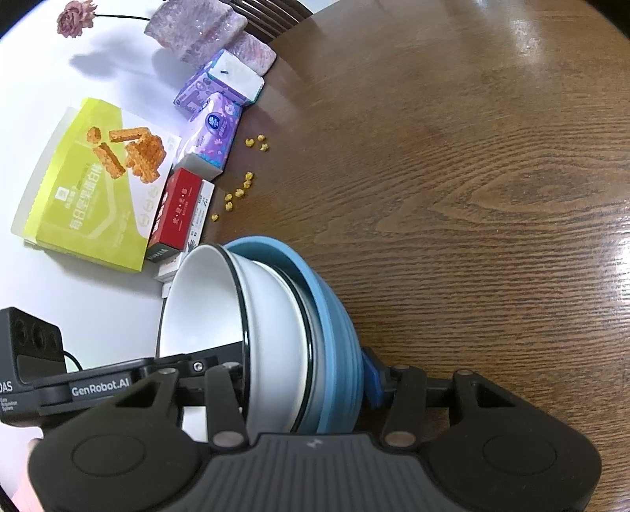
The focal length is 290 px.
what depth is the surface at <90, 207> at
a: 14.2 cm
b: 26.8 cm
b: 26.8 cm
what depth is the surface at <242, 134> at
a: 38.7 cm
b: 21.2 cm
a: 38.7 cm
what depth is the surface at <524, 93> at
a: 6.3 cm
b: 9.5 cm
c: 4.2 cm
d: 14.2 cm
d: 14.2 cm
what depth is the surface at <343, 304> at
a: 13.7 cm
b: 9.4 cm
c: 19.9 cm
d: 29.0 cm
c: 19.9 cm
what depth is the surface at <258, 203> at
a: 30.0 cm
b: 59.3 cm
c: 15.2 cm
a: 30.0 cm
what depth is the surface at <275, 373> at
a: 4.7 cm
b: 10.0 cm
b: 10.0 cm
Based on this photo, what's the distance between the surface at <242, 134> and the surface at <275, 373>?
a: 166.5 cm
b: 81.3 cm
c: 341.1 cm
d: 39.7 cm
d: 39.7 cm
depth of the surface at <278, 294>
a: 30.3 cm
b: 11.8 cm
c: 18.9 cm
d: 7.3 cm
b: 11.8 cm
